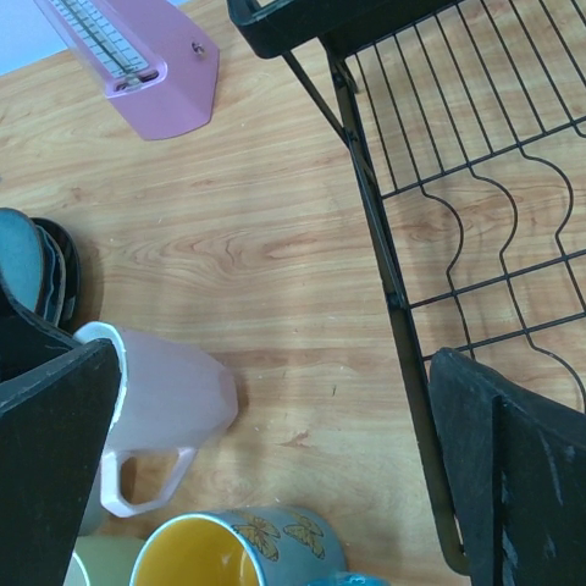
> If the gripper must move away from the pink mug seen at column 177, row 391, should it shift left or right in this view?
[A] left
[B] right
B
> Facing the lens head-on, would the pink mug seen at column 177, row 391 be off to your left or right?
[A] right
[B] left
A
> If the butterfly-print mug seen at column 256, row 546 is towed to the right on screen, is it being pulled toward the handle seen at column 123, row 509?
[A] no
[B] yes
A
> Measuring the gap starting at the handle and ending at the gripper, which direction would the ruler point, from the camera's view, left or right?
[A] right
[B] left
A
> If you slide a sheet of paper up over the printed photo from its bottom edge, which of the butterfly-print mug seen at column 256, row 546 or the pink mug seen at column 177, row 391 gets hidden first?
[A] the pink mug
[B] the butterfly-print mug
B
